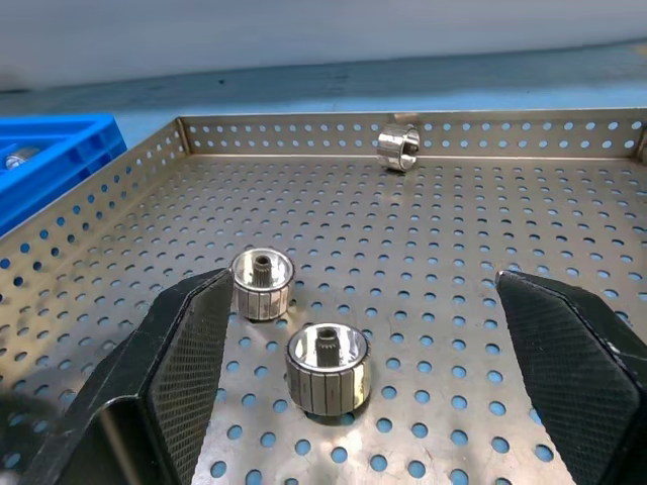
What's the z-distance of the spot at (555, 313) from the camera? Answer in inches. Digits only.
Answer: 3.0
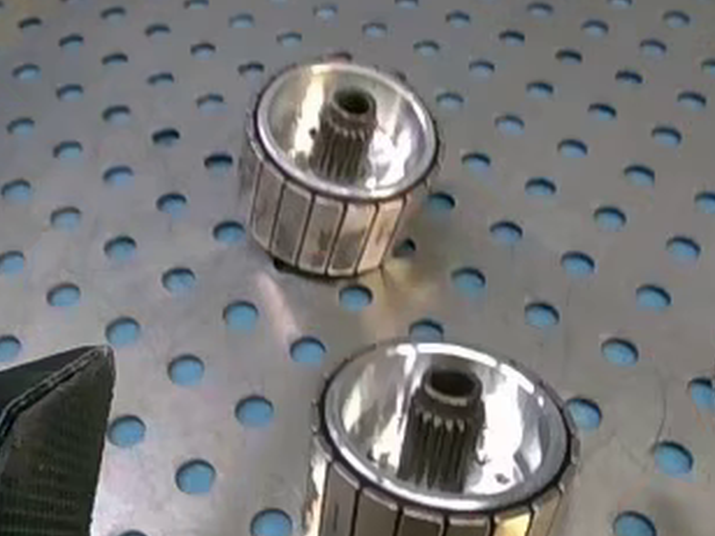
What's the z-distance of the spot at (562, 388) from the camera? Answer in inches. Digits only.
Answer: 6.1
